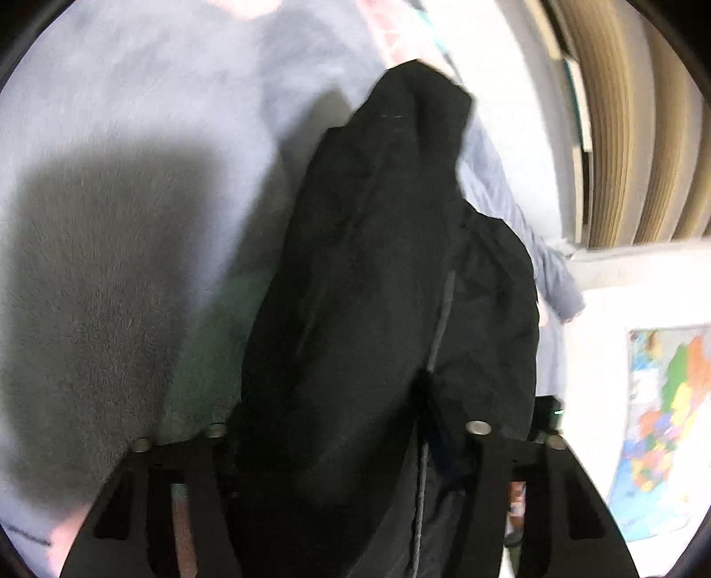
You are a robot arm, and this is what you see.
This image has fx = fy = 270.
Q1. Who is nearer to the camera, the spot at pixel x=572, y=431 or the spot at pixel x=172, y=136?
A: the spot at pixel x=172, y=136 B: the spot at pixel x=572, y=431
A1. A

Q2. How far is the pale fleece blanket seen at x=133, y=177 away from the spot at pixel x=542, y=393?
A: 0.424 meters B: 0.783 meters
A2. B

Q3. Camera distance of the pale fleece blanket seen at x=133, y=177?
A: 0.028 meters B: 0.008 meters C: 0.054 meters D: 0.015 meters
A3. C

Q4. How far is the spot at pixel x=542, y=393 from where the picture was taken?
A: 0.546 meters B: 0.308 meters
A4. A

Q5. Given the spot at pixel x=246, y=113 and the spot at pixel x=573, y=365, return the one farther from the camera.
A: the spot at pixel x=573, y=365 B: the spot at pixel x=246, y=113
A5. A

